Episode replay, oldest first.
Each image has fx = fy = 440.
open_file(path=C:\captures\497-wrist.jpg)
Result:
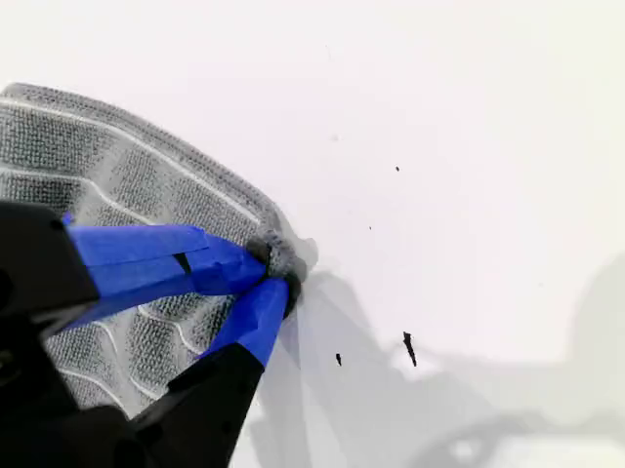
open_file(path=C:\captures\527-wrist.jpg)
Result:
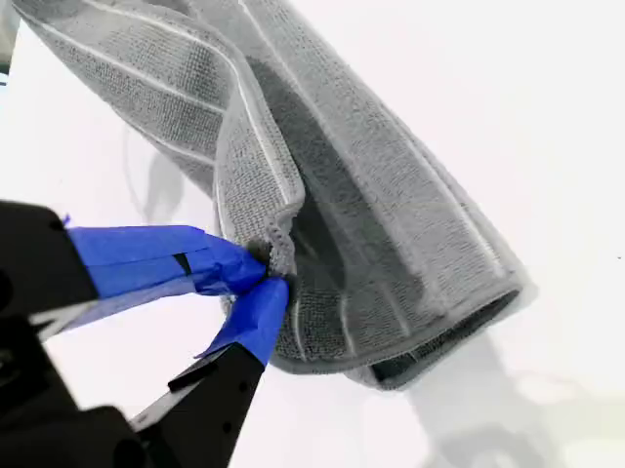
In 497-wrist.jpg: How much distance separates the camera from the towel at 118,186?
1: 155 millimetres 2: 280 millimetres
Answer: 1
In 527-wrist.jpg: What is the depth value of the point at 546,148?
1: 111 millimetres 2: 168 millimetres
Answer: 2
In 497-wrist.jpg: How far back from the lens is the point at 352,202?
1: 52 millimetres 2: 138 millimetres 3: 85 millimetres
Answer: 2
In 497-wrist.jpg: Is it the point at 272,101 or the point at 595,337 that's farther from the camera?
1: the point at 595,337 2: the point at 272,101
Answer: 2
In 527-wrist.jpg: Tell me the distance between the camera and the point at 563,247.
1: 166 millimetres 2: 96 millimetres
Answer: 1
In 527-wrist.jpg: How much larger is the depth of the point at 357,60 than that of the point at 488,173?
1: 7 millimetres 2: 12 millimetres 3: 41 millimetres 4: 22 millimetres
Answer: 3
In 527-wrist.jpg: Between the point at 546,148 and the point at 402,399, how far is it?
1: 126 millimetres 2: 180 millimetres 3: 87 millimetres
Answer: 1
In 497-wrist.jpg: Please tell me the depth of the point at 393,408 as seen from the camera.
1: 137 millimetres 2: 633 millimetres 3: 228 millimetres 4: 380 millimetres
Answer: 1
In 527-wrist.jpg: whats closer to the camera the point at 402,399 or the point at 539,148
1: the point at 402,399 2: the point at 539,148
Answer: 2
